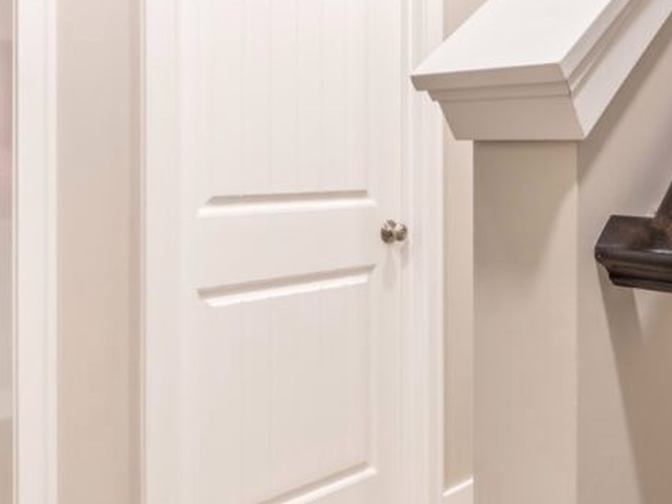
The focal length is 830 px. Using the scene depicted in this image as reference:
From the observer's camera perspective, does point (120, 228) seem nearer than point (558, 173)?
No

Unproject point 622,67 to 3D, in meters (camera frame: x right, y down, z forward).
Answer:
(0.29, -0.19, 0.80)

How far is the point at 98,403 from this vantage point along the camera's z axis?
1.79m

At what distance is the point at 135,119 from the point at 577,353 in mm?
1229

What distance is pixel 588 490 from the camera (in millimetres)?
844

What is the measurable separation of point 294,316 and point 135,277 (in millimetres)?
523

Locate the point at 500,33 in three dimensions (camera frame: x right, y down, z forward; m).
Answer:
(0.17, -0.22, 0.80)

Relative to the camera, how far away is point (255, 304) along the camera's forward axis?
2127 millimetres

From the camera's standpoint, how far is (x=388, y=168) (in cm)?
237

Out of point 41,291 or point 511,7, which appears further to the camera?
point 41,291

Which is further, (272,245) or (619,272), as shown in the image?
(272,245)

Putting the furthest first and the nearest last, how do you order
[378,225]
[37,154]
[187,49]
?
[378,225], [187,49], [37,154]

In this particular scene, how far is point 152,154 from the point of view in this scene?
1792mm

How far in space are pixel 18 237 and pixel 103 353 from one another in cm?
31

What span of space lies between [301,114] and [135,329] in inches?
27.4

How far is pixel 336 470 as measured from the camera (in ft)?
7.70

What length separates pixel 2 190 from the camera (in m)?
1.65

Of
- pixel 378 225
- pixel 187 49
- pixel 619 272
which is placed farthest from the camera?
pixel 378 225

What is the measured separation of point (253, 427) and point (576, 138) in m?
1.54

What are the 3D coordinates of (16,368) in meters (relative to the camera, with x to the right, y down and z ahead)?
(-0.59, 0.21, 1.65)

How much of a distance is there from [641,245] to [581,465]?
228 mm

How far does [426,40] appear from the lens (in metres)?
2.33

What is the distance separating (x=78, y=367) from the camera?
175 centimetres
